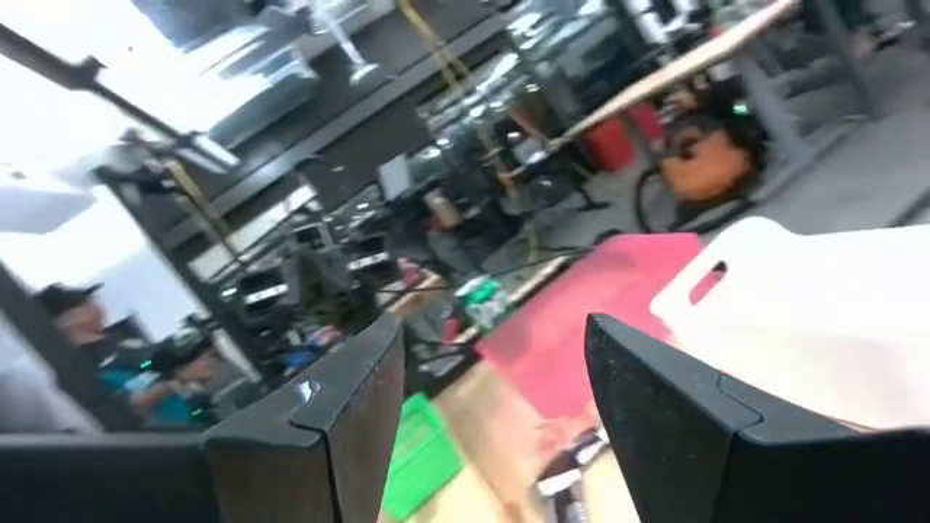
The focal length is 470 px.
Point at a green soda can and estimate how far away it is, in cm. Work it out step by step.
Location: (483, 297)
Opposite edges: (471, 280), (499, 321)
Size in the image = √((499 − 471)² + (321 − 280)²) = 50 px
Physical size ≈ 6.9 cm
Depth = focal length × physical size / size in the image = 470 × 6.9 / 50 = 64.9 cm
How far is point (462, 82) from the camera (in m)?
4.418
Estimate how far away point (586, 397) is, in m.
0.473
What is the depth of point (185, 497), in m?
0.034
